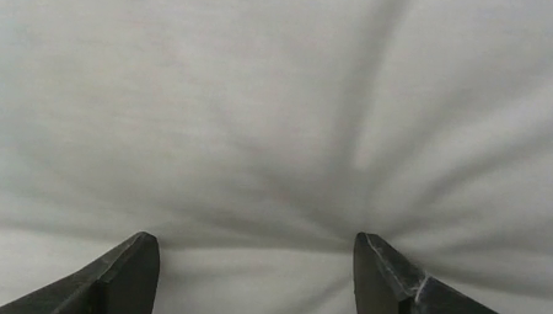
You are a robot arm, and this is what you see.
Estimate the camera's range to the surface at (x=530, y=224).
12 cm.
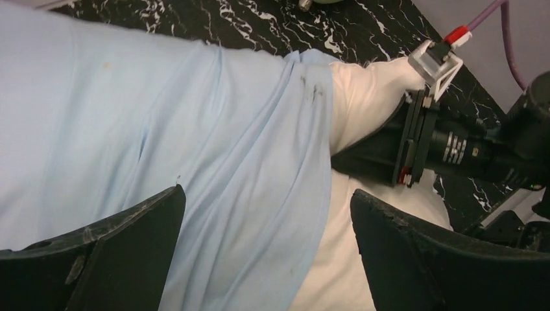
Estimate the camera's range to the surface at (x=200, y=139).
24 cm.
